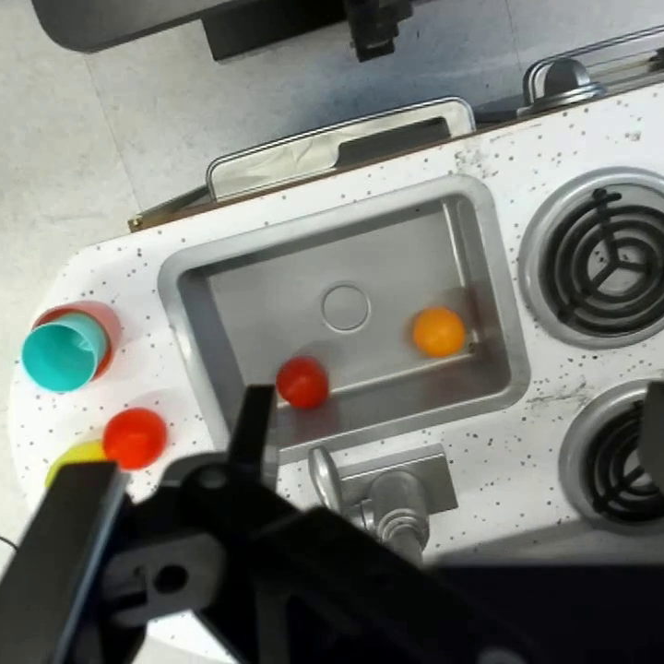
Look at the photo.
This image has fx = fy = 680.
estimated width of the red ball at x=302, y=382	1.7 inches
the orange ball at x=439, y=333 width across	1.8 inches
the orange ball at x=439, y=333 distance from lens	21.4 inches
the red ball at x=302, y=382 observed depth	22.0 inches
